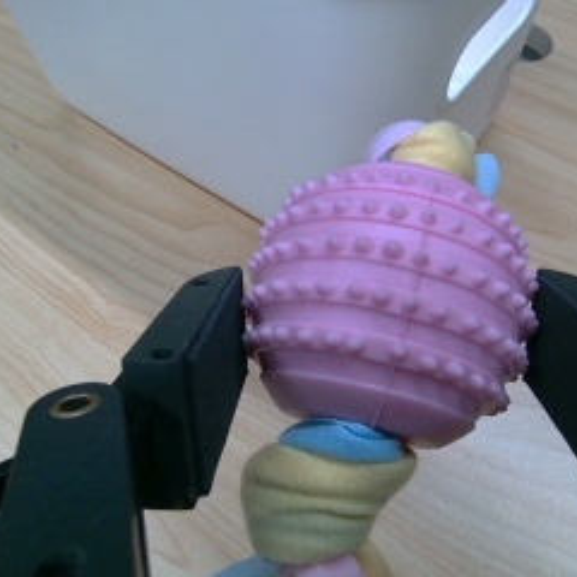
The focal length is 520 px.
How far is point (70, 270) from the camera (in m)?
0.27
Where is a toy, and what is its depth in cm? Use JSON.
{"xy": [385, 301], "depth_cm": 7.0}
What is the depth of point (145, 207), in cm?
28.6
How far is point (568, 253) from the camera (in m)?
0.28
